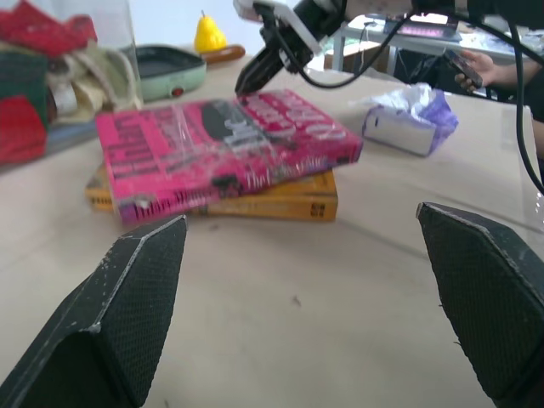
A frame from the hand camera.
| yellow-orange book (x, y) | 256,200 |
